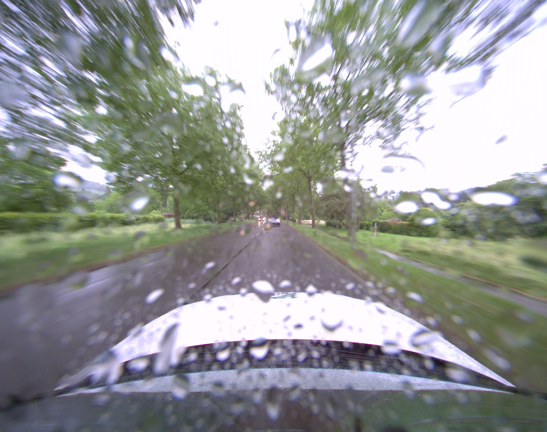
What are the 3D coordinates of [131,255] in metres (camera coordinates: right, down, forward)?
(-5.53, 1.52, 7.76)

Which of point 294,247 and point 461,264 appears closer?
point 294,247

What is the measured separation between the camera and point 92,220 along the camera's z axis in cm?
2499

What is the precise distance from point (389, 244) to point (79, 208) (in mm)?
38170

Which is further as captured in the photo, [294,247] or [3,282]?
[294,247]

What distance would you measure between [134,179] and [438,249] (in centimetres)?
2240

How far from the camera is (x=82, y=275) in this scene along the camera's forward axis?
18.8ft

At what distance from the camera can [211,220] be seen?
193 ft

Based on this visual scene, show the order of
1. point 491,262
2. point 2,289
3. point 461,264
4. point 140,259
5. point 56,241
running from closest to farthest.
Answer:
point 2,289 → point 140,259 → point 491,262 → point 461,264 → point 56,241

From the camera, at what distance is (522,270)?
8.95 metres

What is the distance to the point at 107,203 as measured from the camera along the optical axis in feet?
243

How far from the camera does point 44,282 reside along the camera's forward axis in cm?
479

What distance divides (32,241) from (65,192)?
1129 centimetres

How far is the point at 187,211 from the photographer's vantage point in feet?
186

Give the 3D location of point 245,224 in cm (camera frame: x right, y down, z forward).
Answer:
(-573, 172, 3630)

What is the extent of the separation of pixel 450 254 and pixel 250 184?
30.3 m

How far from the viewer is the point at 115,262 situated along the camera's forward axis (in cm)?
676

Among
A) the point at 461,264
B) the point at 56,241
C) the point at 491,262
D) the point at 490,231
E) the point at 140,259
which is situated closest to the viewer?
the point at 140,259

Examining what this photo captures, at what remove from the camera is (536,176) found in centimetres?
2196

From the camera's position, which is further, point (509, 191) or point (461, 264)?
point (509, 191)

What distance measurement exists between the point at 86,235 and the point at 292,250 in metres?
22.9

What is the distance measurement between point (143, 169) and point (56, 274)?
12.0 meters

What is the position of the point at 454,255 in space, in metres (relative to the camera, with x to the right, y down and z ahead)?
(10.87, 2.46, 12.55)
